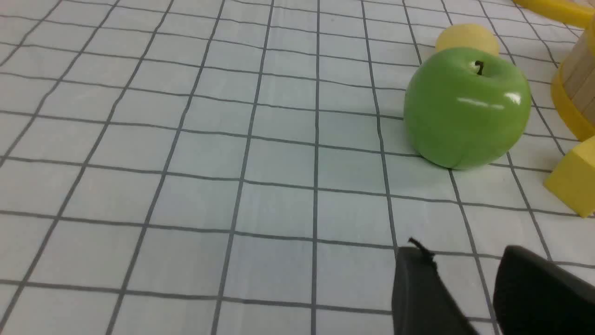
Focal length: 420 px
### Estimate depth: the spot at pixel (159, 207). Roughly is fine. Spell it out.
twenty-four centimetres

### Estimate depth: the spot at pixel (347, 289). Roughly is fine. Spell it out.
twenty-two centimetres

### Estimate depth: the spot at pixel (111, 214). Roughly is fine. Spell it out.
twenty-four centimetres

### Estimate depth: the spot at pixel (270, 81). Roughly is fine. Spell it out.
thirty-four centimetres

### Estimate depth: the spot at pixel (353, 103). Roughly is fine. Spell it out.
thirty-three centimetres

